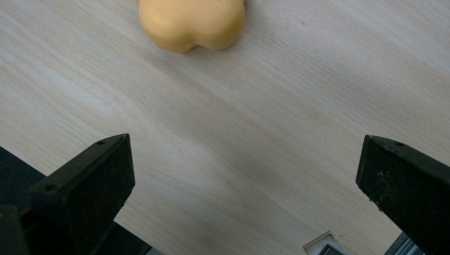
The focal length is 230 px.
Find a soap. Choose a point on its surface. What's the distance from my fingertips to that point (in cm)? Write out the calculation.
Where the fingertips would meet: pixel (242, 140), depth ≈ 11.2 cm
Soap: pixel (192, 21), depth ≈ 10.6 cm
Forward = object depth − fingertip depth = 10.6 − 11.2 = -0.6 cm
Right of the fingertips ≈ -2.4 cm
Down from the fingertips ≈ -5.5 cm
Total distance = √(forward² + right² + down²) = √((-0.6)² + (-2.4)² + (-5.5)²) = 6.0 cm
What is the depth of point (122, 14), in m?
0.139
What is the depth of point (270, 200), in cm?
14.6
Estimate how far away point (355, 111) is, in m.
0.136
